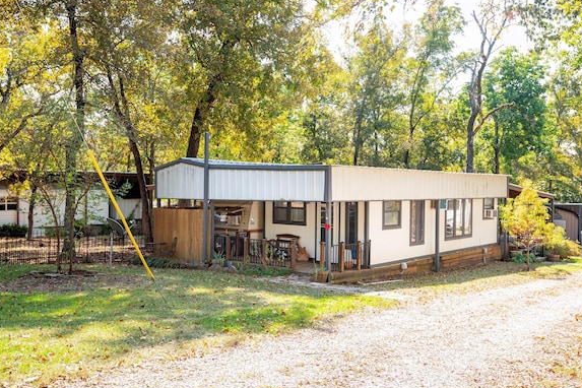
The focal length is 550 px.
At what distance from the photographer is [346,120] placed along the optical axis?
33.0 meters

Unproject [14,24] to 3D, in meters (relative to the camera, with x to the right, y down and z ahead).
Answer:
(-10.00, -6.12, 19.84)

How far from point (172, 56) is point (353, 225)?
851 cm

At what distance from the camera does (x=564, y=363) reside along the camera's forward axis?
286 inches

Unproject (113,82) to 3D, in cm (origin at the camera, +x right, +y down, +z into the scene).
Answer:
(-678, -424, 2096)

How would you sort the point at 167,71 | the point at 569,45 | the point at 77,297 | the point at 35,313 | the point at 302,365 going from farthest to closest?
the point at 167,71 → the point at 569,45 → the point at 77,297 → the point at 35,313 → the point at 302,365

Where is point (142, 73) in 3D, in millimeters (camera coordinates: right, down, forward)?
(-4958, -4022, 18368)

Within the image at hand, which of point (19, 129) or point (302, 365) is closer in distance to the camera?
point (302, 365)

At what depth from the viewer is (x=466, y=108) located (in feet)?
122

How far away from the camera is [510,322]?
986 cm

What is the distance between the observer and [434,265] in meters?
18.9

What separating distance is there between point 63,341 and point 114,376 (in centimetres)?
173

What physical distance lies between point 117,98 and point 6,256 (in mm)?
6440

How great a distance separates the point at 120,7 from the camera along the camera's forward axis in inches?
697

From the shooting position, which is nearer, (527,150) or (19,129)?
(19,129)

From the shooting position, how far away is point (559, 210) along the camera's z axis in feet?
100.0

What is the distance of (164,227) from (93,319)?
895 cm

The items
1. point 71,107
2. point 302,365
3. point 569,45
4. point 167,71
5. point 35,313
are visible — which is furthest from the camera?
point 167,71

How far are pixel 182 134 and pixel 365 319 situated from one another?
17.0 meters

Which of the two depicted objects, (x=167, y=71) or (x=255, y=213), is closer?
(x=255, y=213)

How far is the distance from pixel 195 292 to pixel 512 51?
30.6 m

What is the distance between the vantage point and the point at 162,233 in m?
18.0

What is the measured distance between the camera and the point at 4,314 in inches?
374
